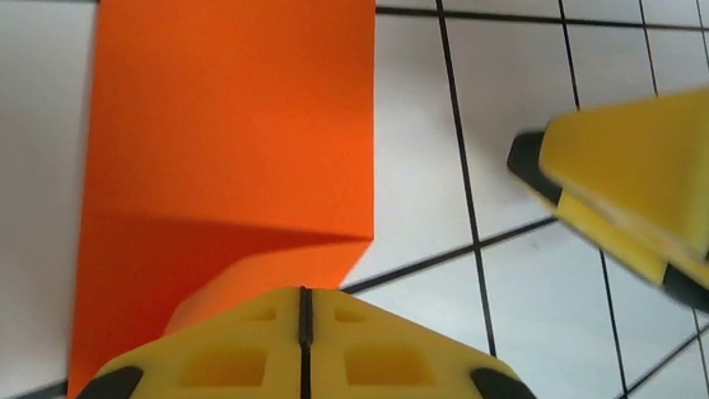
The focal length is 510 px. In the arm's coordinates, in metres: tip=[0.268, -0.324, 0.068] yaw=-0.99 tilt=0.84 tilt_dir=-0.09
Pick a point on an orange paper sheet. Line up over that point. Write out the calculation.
Orange paper sheet: at (229, 184)
Where the gripper would land: (184, 278)
Gap right in the image ~ 0.013 m
Gap up in the image ~ 0.026 m
Image right, in the arm's axes = (cos(yaw), sin(yaw)) = (cos(-0.99), sin(-0.99)) = (0.549, -0.836)
Image up, in the arm's axes = (-sin(yaw), cos(yaw)) = (0.836, 0.549)
Move = gap right * image right + gap up * image up = 0.013 * (0.549, -0.836) + 0.026 * (0.836, 0.549) = (0.029, 0.003) m
New position = tip + move = (0.268, -0.324) + (0.029, 0.003) = (0.297, -0.321) m
Length of the move = sqrt(0.029**2 + 0.003**2) = 0.029 m
Lined up to begin with (within 0.02 m)? 0.029 >= 0.02, so no
